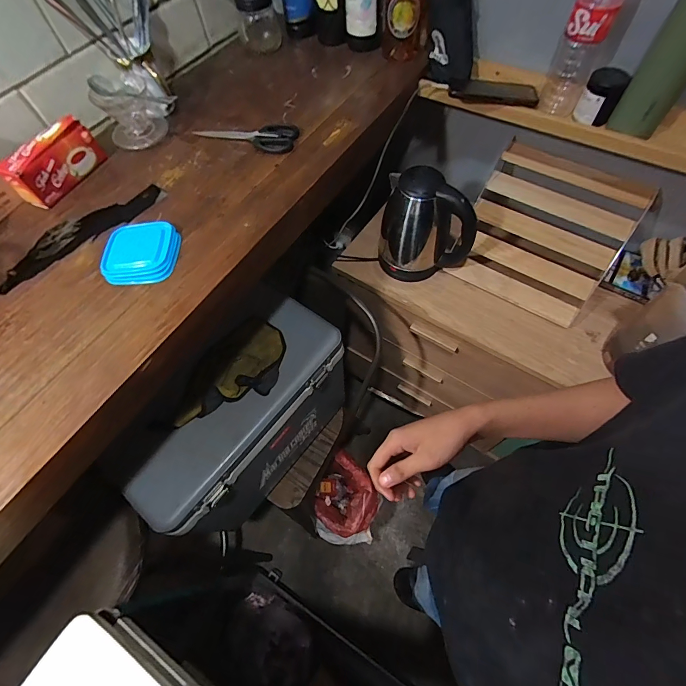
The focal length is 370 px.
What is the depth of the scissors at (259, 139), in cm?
66.0
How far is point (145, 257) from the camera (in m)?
0.52
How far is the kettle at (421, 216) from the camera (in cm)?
82.1
